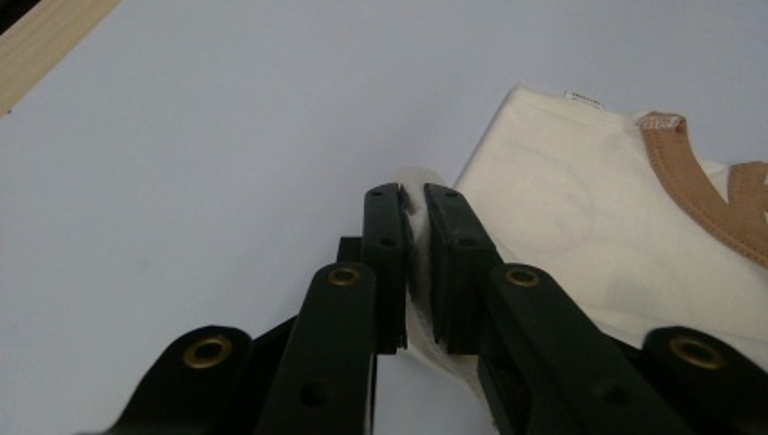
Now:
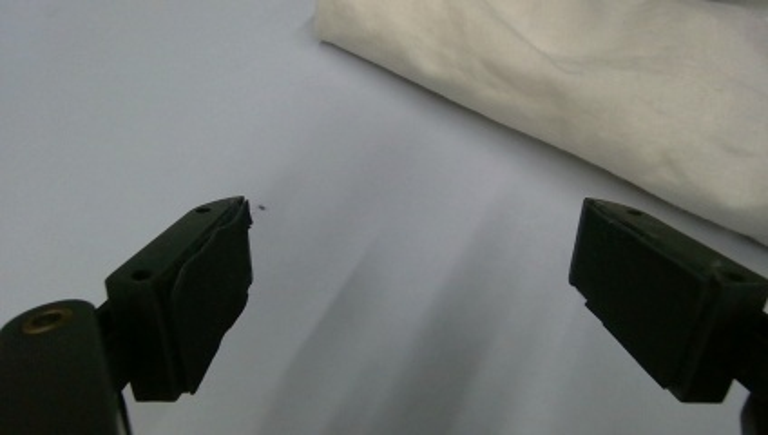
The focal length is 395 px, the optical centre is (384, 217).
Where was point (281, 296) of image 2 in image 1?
out of view
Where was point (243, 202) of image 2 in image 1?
on the gripper
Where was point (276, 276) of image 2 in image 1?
out of view
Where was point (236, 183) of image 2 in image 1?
out of view
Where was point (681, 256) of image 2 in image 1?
on the gripper
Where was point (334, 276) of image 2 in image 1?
out of view
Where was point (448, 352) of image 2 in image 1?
out of view
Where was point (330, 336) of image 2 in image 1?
out of view
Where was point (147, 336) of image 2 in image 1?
on the gripper
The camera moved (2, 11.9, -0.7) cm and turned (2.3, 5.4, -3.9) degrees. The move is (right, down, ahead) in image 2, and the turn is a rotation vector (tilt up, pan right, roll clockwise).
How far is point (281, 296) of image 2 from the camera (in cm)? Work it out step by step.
In image 1: out of view, so can't triangulate
Depth by eye ≈ 13.3 cm
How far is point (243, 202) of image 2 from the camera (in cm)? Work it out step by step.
In image 1: it moves with the camera, so can't triangulate
Depth by eye ≈ 9.6 cm
